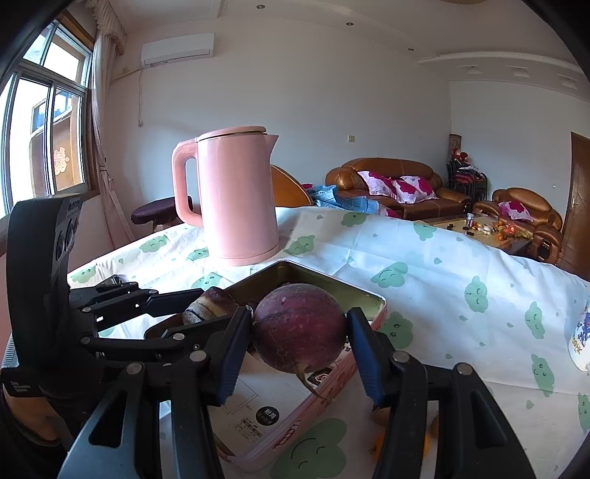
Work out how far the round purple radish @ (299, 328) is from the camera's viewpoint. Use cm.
9.8cm
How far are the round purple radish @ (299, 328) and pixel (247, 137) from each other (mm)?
306mm
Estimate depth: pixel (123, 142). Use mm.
1638mm
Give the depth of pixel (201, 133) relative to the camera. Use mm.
1981mm
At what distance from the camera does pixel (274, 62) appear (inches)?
74.5in
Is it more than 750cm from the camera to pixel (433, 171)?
no
